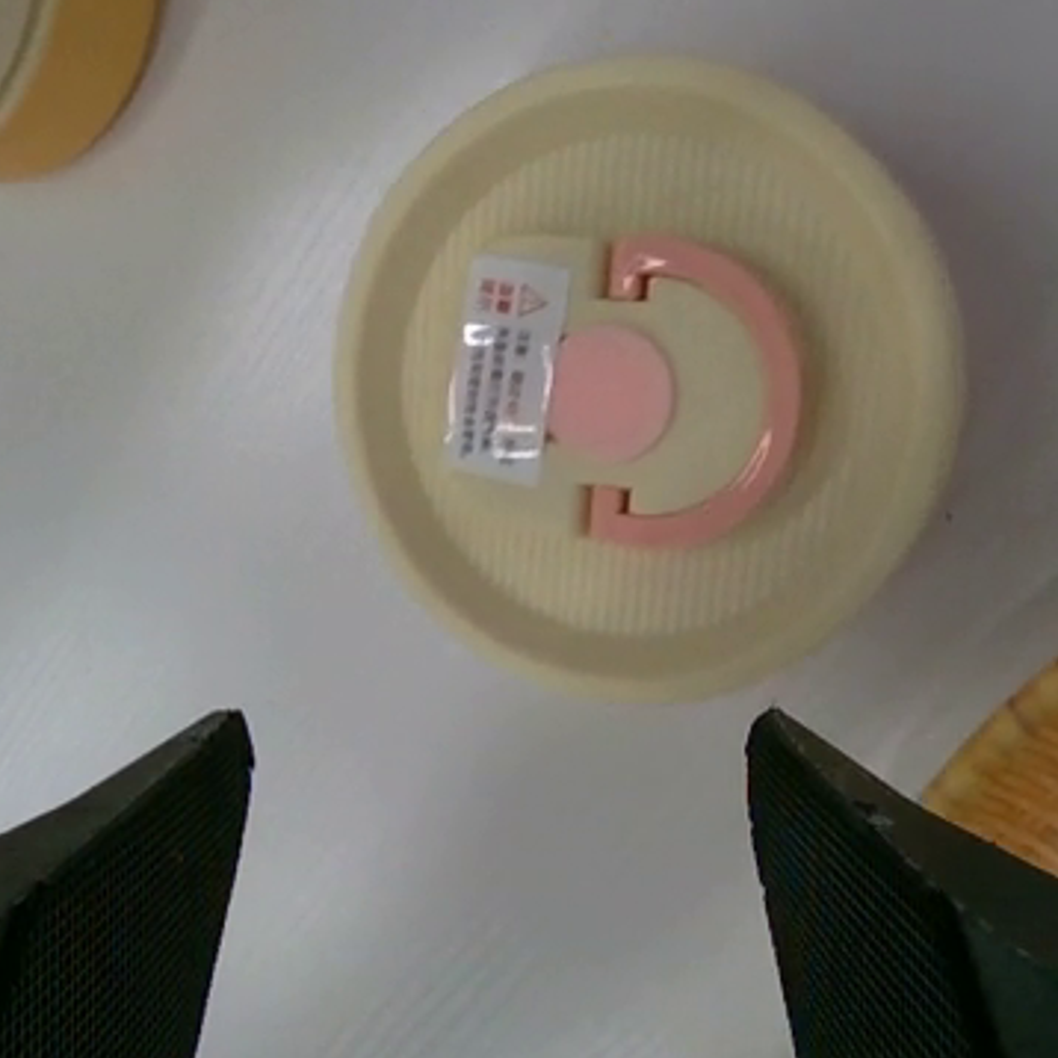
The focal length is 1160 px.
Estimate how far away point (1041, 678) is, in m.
0.218
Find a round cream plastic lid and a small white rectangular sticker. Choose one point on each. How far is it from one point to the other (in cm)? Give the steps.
Round cream plastic lid: at (601, 161), depth: about 20.3 cm
Small white rectangular sticker: at (515, 297), depth: about 20.8 cm
Offset in the image plane: about 2.7 cm
Depth offset = 20.8 - 20.3 = 0.5 cm
Distance = sqrt(offset in the image plane^2 + depth offset^2) = sqrt(2.7^2 + 0.5^2) = 2.7 cm
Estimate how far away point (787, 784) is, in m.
0.127
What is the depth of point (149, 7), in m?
0.296
